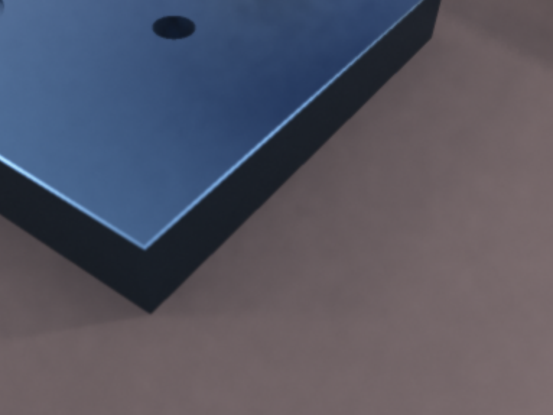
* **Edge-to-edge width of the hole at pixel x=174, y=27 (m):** 0.015
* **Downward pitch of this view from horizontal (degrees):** 46
